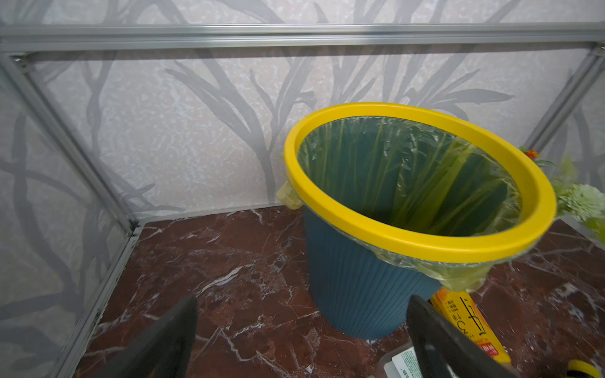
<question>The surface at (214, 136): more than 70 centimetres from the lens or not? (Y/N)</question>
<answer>N.</answer>
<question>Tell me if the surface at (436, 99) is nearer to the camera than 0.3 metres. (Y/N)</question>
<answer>N.</answer>
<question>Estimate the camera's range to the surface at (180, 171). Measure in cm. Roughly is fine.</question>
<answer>~53 centimetres.</answer>
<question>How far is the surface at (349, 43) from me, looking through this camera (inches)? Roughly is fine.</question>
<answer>~16 inches.</answer>
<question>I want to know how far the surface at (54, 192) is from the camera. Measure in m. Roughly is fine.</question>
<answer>~0.41 metres.</answer>
